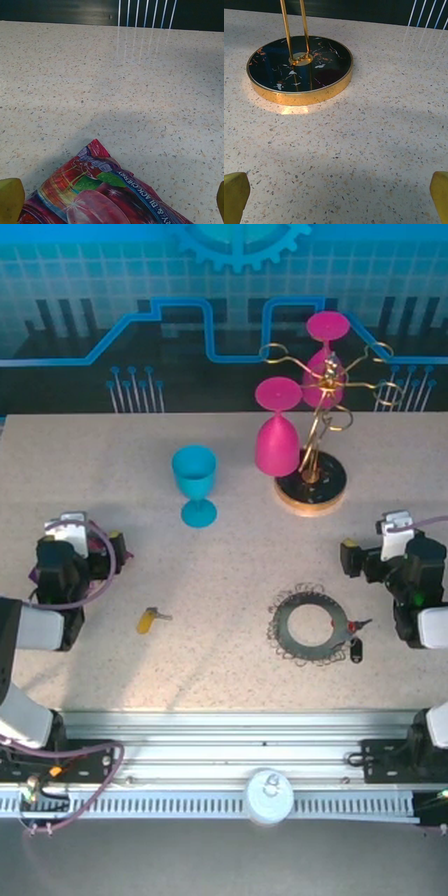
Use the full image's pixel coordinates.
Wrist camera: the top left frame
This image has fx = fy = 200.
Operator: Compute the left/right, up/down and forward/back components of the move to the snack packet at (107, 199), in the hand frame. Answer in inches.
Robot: 0.3 inches left / 1.4 inches down / 1.0 inches forward
